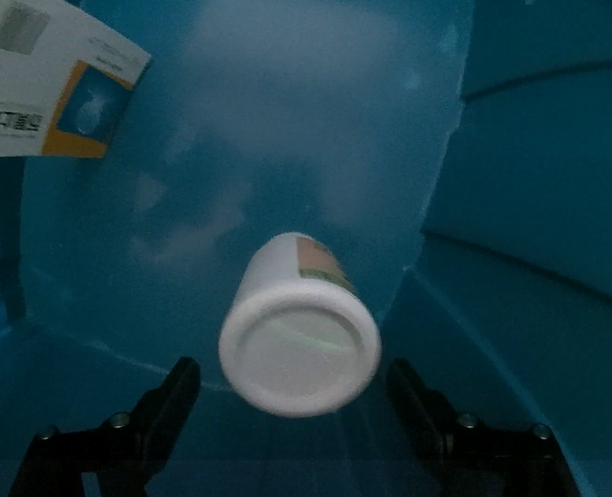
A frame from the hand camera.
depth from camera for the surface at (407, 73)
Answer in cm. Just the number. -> 13.7
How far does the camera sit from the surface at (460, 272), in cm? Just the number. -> 12.3
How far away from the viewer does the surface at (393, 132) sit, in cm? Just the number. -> 14.4
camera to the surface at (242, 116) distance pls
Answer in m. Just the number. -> 0.135
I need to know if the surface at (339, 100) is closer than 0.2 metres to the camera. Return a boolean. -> true
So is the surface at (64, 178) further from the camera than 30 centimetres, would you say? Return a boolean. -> false
